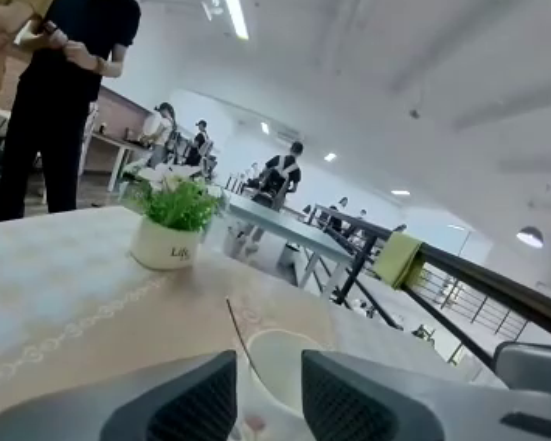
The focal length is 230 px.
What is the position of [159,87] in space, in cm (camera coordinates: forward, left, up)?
(378.3, 211.0, 250.4)

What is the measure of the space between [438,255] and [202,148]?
4.485 m

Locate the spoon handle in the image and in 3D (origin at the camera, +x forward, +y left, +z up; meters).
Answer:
(233, 317), at (0.327, 0.062, -0.145)

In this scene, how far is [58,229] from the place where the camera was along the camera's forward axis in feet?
0.988

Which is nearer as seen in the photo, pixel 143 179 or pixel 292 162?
pixel 143 179

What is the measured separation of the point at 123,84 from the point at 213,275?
406.4cm

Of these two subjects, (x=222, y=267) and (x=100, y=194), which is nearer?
(x=222, y=267)

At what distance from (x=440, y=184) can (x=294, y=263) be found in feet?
11.374

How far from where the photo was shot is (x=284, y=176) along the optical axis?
111.62 inches

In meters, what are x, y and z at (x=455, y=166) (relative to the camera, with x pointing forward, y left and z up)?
(3.985, -3.518, 1.097)

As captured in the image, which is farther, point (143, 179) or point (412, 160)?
point (412, 160)

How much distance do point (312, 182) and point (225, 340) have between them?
527.1cm

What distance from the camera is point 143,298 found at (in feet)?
0.895

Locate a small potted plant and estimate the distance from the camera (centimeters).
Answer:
[176, 227], 36.2 centimeters

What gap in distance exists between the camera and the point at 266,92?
13.442 ft

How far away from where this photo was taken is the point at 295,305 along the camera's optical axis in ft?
1.534

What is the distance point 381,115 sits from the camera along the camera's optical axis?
3.970 metres

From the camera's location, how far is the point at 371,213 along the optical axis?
5.160 metres

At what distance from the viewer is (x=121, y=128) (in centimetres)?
347.9

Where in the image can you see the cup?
(275,395)
